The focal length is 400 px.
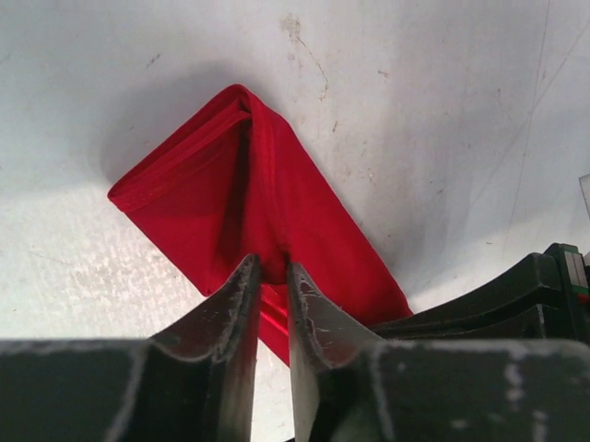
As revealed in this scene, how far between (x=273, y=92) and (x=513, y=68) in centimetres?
16.0

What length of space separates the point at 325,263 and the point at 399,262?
0.220ft

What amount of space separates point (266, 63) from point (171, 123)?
51mm

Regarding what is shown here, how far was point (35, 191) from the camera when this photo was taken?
156 mm

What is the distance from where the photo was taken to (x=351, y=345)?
7.3cm

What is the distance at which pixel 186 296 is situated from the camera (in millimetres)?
204

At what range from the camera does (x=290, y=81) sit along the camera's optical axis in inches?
7.36

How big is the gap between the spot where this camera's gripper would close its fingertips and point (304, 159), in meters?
0.073

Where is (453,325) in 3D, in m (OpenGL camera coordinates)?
(0.083, -0.055, -0.212)

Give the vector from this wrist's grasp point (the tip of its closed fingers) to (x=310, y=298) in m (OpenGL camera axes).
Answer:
(0.013, -0.002, 0.046)

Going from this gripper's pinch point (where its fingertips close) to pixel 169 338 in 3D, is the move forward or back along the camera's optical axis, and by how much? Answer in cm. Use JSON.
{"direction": "back", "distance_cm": 7.4}

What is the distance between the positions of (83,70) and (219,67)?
2.14 inches

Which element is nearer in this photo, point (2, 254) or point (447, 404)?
point (447, 404)

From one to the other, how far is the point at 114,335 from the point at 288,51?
16.2 cm

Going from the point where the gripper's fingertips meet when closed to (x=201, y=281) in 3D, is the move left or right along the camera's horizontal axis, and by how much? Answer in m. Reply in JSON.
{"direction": "left", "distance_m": 0.039}

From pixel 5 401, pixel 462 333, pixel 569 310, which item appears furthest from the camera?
pixel 462 333

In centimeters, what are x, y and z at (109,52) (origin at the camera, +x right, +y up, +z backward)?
(-7.2, 6.5, -15.0)

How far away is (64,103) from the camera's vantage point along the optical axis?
0.490 feet

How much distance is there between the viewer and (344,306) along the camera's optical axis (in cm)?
24.0

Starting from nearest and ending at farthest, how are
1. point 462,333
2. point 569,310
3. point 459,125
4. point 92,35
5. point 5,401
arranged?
point 5,401
point 92,35
point 569,310
point 462,333
point 459,125

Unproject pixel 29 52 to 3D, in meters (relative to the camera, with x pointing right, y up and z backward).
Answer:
(-0.097, 0.061, -0.139)

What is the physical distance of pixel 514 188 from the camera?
29.1 centimetres

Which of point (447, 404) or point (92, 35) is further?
point (92, 35)

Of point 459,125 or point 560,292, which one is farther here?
point 459,125

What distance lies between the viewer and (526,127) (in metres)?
0.272

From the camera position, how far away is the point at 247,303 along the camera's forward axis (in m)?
0.101

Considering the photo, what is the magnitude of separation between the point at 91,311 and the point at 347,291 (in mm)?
138
